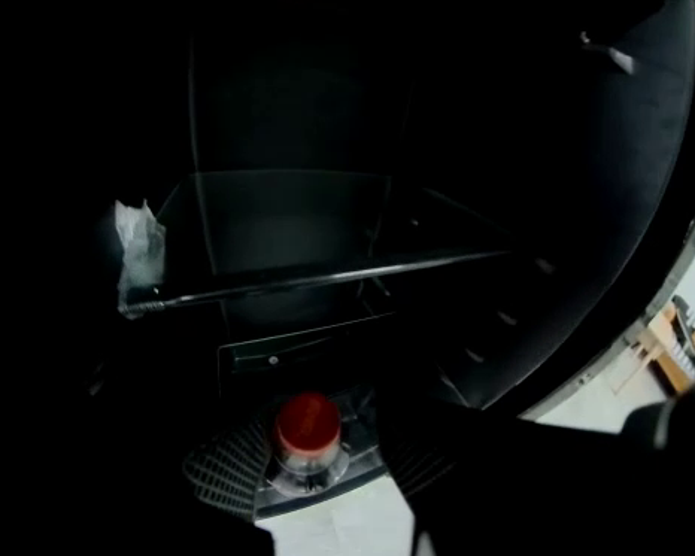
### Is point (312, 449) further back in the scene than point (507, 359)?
No

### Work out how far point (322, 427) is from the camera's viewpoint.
~81 mm

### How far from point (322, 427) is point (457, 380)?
~305 mm

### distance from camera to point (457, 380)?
~310 mm

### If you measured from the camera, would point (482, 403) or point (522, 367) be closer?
Point (522, 367)

